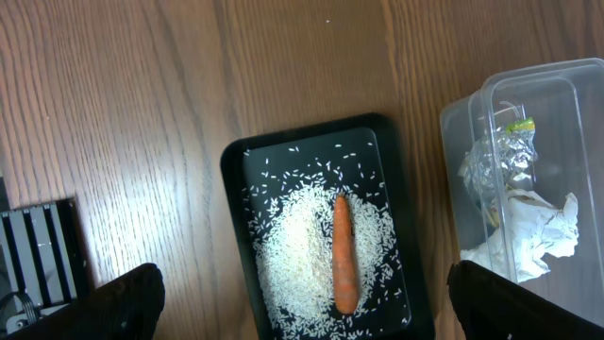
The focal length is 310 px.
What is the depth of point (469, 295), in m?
0.086
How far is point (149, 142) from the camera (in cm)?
34.4
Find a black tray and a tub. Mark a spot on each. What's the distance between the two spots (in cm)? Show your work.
Black tray: at (234, 189), depth ≈ 34.7 cm
Tub: at (576, 104), depth ≈ 32.0 cm
Offset across the image ≈ 37.7 cm
Depth offset = 34.7 - 32.0 = 2.7 cm
Straight-line distance = √(offset across the image² + depth offset²) = √(37.7² + 2.7²) = 37.8 cm
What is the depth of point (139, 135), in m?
0.343
